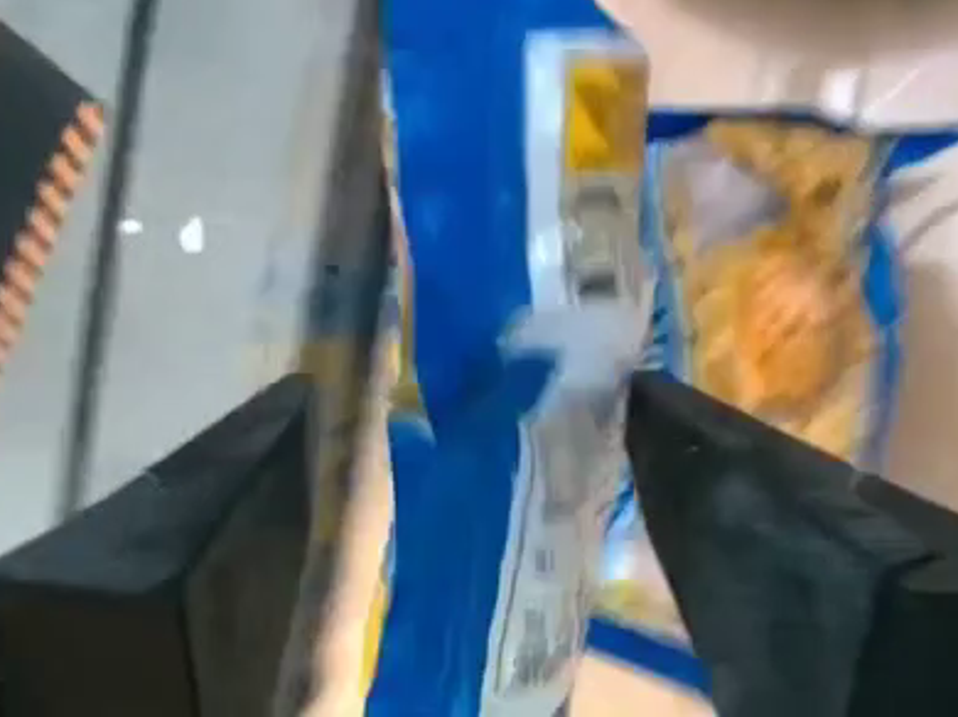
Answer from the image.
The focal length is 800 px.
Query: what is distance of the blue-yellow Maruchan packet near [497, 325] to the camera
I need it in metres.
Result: 0.094
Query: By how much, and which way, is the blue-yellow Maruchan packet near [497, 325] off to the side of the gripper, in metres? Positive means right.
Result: +0.001
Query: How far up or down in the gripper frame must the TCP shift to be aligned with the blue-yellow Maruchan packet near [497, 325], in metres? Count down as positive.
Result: -0.018
